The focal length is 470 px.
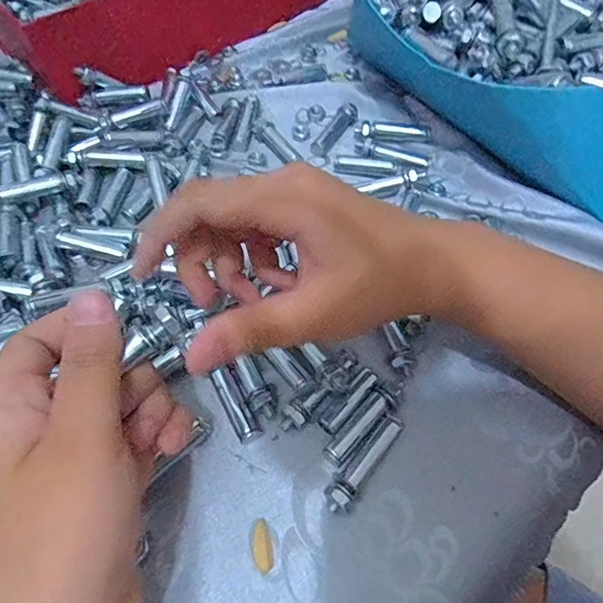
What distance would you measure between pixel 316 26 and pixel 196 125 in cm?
16.8

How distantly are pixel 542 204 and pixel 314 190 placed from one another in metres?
0.206

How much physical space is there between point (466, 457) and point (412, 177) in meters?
0.178

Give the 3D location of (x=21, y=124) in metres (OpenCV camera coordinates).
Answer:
(-0.212, -0.134, 0.359)

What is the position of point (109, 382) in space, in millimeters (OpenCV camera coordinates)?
(-65, 27, 159)

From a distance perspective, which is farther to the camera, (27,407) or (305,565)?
(305,565)

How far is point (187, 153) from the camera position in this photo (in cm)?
34.6

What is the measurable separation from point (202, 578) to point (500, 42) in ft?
1.077

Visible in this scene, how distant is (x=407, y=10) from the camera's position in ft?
1.004

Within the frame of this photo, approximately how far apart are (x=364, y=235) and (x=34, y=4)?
1.221ft

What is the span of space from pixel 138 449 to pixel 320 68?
0.347 m

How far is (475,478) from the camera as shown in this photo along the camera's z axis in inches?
9.05

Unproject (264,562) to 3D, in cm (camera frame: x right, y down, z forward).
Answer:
(-1.6, 11.7, 21.2)

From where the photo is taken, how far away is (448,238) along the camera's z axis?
0.197 m

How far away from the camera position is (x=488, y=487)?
0.228 metres

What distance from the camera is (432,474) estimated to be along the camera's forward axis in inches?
9.10

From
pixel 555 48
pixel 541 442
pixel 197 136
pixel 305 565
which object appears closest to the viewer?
pixel 305 565

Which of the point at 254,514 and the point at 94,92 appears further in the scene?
the point at 94,92

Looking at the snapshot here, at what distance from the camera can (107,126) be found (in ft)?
1.146

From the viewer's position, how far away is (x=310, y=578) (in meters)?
0.209

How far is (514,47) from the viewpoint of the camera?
0.915ft

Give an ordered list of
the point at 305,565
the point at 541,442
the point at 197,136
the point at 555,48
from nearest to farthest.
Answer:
the point at 305,565 < the point at 541,442 < the point at 555,48 < the point at 197,136

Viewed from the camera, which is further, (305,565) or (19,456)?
(305,565)
